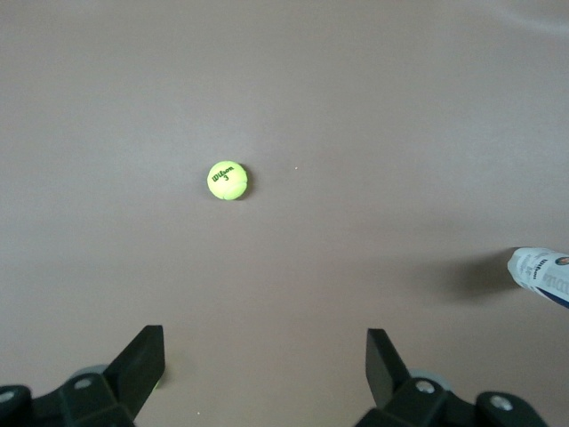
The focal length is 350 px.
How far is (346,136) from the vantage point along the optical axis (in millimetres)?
620

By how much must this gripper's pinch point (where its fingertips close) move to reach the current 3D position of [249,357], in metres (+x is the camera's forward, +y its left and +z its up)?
(0.513, 0.064, -0.213)

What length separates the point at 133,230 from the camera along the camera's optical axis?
2.210 ft

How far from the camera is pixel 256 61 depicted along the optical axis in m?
0.621

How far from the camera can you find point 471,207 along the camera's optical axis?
0.613 m

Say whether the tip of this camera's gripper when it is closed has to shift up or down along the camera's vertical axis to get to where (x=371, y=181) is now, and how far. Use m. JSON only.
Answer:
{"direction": "up", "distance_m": 0.126}

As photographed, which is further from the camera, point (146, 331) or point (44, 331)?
point (44, 331)

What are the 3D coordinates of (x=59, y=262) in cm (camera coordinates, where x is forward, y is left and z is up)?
(69.4, 46.4, -9.2)

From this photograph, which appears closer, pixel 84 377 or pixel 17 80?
pixel 84 377

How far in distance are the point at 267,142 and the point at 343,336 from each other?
15.46 inches

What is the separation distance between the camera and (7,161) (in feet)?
2.239

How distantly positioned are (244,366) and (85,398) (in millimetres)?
627

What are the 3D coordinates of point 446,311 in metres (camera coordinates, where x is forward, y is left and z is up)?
(0.634, -0.295, -0.175)

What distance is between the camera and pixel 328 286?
2.130ft

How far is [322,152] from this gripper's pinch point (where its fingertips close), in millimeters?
502

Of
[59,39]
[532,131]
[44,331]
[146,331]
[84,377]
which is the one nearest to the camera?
[84,377]

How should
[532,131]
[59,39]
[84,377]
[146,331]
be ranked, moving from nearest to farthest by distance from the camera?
[84,377] → [146,331] → [532,131] → [59,39]

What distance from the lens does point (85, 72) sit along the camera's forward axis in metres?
0.651

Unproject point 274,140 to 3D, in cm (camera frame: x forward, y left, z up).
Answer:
(63.2, 2.4, 14.1)

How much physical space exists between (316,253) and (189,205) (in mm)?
258

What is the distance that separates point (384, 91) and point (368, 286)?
0.355 meters

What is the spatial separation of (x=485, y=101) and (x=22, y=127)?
2.854 ft

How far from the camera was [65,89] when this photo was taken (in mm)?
658

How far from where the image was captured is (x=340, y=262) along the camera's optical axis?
2.110ft

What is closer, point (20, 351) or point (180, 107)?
point (180, 107)

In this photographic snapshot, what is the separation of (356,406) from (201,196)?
0.506 m

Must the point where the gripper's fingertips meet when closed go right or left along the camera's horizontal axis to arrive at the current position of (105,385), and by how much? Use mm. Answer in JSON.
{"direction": "left", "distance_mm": 49}
